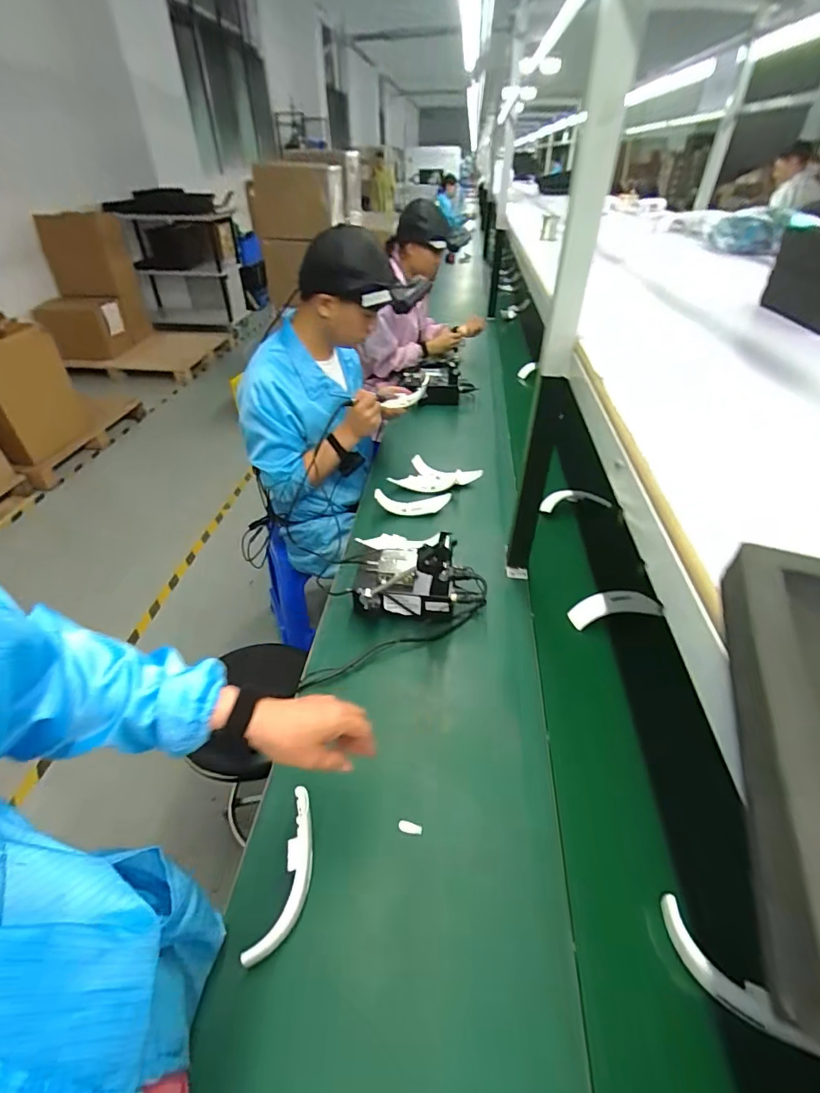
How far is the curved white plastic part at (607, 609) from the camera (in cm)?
85.5
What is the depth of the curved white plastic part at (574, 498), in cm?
114.5
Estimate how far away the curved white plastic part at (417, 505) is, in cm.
110.9
